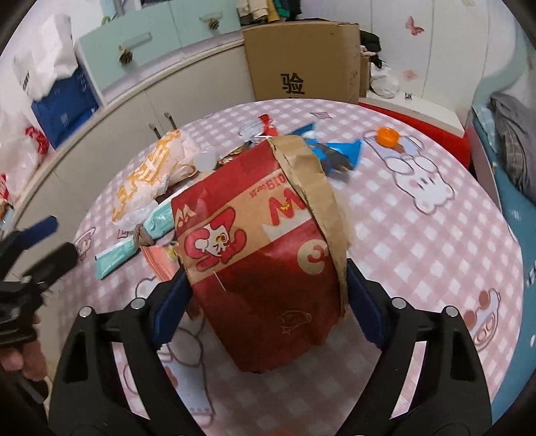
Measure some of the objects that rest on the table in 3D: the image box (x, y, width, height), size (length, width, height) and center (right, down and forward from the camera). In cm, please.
1. orange and white plastic wrapper: [172, 141, 172, 231]; [9.5, 6.6, 8.4]; [-0.5, 3.1, 10.7] cm

